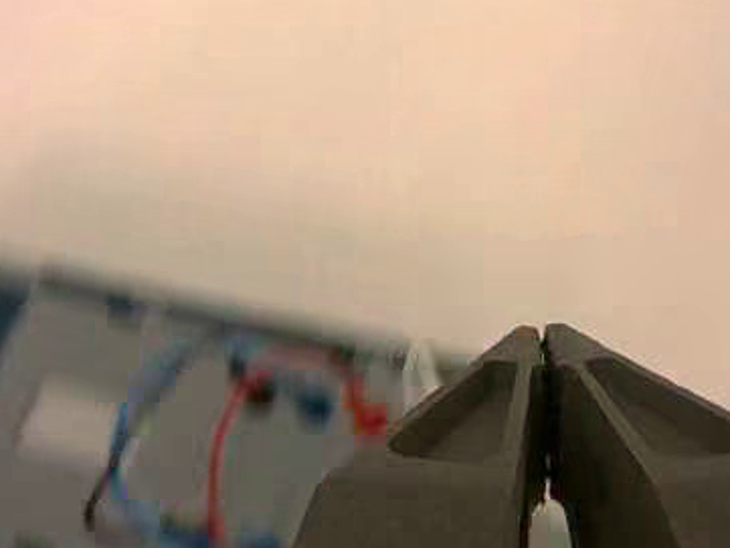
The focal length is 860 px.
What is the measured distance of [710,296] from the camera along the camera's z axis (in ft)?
1.33

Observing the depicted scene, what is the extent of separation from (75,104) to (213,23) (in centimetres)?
9.9

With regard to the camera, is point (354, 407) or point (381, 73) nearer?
point (354, 407)

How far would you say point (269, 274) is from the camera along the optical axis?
469mm

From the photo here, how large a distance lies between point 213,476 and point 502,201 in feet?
0.69

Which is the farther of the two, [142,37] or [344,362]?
[142,37]

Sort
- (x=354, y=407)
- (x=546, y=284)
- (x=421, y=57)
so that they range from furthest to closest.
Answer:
(x=421, y=57) > (x=546, y=284) > (x=354, y=407)

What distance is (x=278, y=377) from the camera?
13.60 inches

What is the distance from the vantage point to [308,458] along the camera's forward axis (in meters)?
0.33

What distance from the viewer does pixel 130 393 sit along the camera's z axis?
358 mm

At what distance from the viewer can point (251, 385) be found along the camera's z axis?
34.6 centimetres

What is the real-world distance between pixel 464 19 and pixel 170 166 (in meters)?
0.20

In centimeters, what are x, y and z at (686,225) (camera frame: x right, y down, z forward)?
(16.6, -2.5, 42.5)

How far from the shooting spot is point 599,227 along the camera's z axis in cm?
43.6

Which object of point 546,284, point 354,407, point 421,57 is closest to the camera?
point 354,407

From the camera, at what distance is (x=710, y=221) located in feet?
1.39

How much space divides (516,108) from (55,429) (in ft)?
0.94

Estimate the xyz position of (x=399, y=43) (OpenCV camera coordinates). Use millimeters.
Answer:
(22, -142, 524)

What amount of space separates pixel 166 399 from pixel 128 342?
32mm

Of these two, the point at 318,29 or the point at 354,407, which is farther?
the point at 318,29

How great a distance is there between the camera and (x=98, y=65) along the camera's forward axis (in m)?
0.57

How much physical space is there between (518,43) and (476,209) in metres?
0.12

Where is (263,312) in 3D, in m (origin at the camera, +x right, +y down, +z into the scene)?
(-0.050, 0.019, 0.460)
